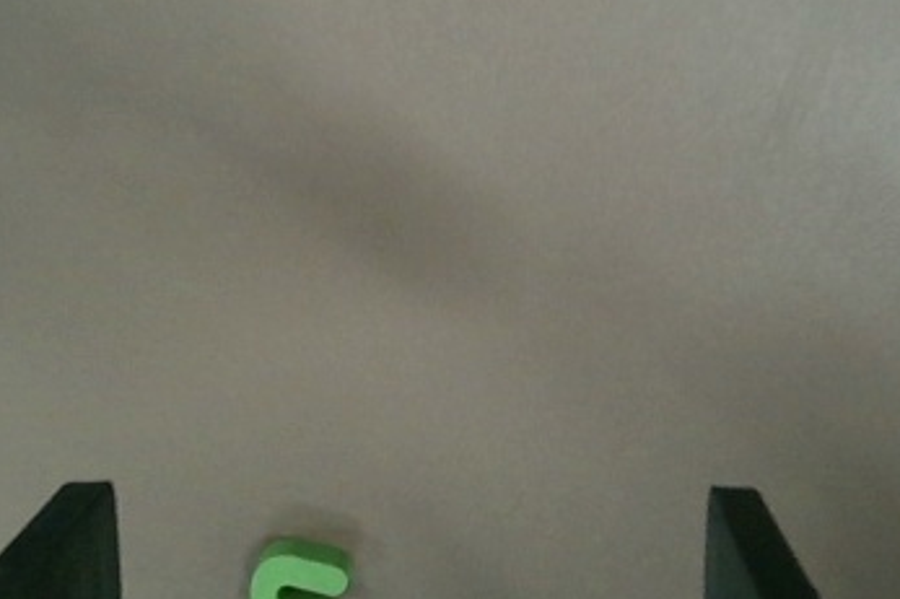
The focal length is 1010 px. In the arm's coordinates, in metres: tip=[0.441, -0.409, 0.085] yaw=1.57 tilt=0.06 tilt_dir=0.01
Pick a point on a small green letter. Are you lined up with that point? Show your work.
Small green letter: at (302, 574)
Spot straight below the gripper: (434, 359)
Error right in the picture ≈ -0.035 m
Error up in the picture ≈ -0.055 m
Picture right, in the arm's axes = (cos(yaw), sin(yaw)) = (cos(1.57), sin(1.57)) = (0.001, 1.000)
Picture up, in the arm's axes = (-sin(yaw), cos(yaw)) = (-1.000, 0.001)
Move = error right · picture right + error up · picture up = -0.035 · (0.001, 1.000) + (-0.055) · (-1.000, 0.001) = (0.055, -0.035) m
Target = tip + move = (0.441, -0.409) + (0.055, -0.035) = (0.496, -0.444) m
Length of the move = √(0.055² + (-0.035)²) = 0.065 m
Lined up (within 0.02 m)? 0.065 ≥ 0.02, so no
